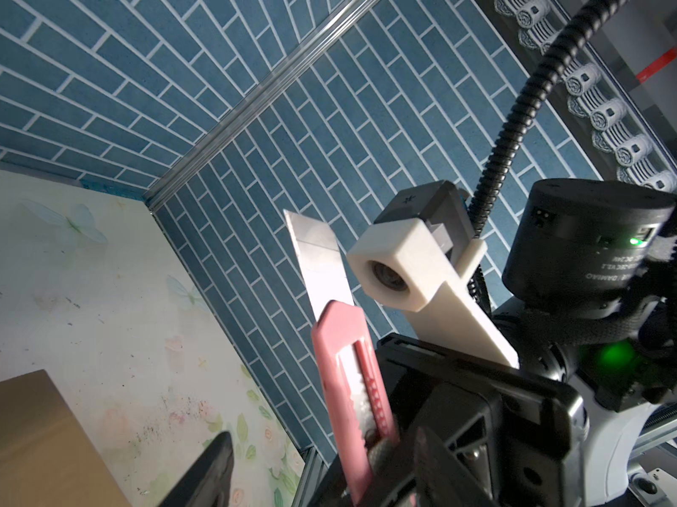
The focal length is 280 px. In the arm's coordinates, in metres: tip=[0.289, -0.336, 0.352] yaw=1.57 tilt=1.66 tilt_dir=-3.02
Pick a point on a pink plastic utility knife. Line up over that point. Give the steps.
Pink plastic utility knife: at (349, 373)
Going straight down, the gripper lands: below the picture
Error right in the picture ≈ 0.000 m
Error up in the picture ≈ 0.022 m
Picture right, in the arm's axes = (cos(yaw), sin(yaw)) = (cos(1.57), sin(1.57)) = (0.001, 1.000)
Picture up, in the arm's axes = (-sin(yaw), cos(yaw)) = (-1.000, 0.001)
Move = error right × picture right + error up × picture up = 0.000 × (0.001, 1.000) + 0.022 × (-1.000, 0.001) = (-0.022, 0.000) m
Target = tip + move = (0.289, -0.336) + (-0.022, 0.000) = (0.267, -0.336) m
Length of the move = √((-0.022)² + 0.000²) = 0.022 m
Lined up before moving (within 0.02 m)? 0.022 ≥ 0.02, so no
